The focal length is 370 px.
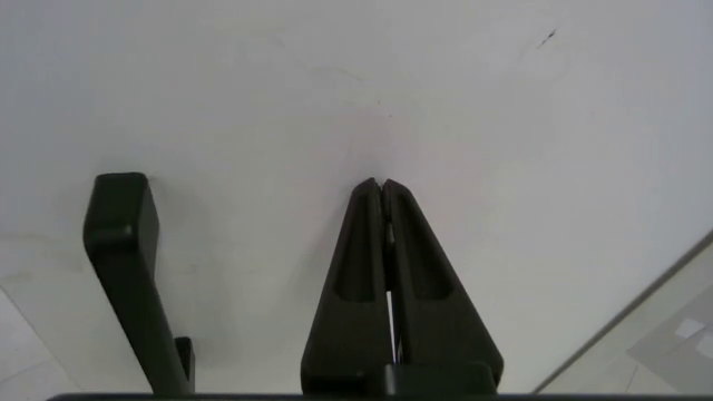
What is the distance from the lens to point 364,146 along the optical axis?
119 mm

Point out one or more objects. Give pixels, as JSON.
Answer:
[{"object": "handle", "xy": [134, 269]}]

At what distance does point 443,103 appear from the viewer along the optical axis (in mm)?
120

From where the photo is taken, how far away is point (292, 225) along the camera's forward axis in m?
0.128

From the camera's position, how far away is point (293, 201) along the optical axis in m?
0.122

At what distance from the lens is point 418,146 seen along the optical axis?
126 mm
